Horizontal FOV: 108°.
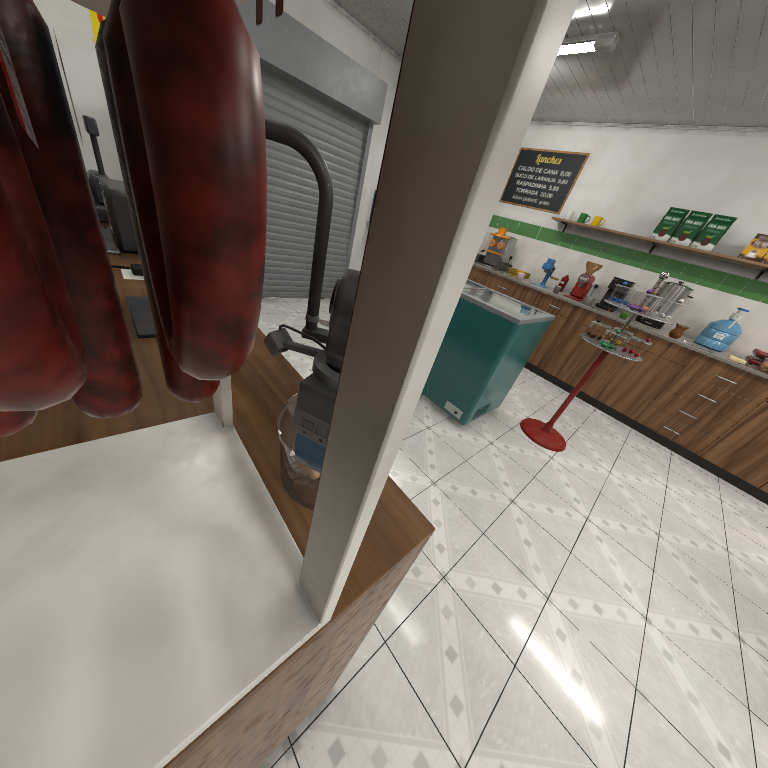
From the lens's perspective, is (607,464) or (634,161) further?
(634,161)

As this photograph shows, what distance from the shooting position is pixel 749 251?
2283 mm

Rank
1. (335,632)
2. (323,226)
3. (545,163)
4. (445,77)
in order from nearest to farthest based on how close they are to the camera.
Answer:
(445,77)
(335,632)
(323,226)
(545,163)

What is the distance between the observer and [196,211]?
0.092 m

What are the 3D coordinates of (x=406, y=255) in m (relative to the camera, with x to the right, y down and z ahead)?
(0.007, -0.042, 0.091)

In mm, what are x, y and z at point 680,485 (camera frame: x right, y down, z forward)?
(2350, 805, 2185)

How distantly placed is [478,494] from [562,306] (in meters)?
2.461

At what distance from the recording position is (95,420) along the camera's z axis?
1.186 ft

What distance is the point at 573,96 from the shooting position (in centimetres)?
259.8

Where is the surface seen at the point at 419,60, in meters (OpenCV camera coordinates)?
(0.010, -0.088, 0.075)

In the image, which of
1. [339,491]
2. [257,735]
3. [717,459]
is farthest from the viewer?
[717,459]

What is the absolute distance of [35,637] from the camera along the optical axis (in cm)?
19.5

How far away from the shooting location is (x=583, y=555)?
4.701 ft

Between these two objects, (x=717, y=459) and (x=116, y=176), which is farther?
(x=717, y=459)

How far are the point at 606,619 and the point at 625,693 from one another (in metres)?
0.239

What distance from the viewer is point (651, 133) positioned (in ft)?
8.774

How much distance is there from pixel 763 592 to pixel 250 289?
284.3 cm

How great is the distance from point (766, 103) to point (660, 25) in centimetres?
116.4

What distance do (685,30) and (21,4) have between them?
10.200 ft

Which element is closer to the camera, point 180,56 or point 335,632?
point 180,56

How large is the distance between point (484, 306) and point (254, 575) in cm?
178.6

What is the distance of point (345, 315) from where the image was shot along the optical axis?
0.241 metres

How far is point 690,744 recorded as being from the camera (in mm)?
930
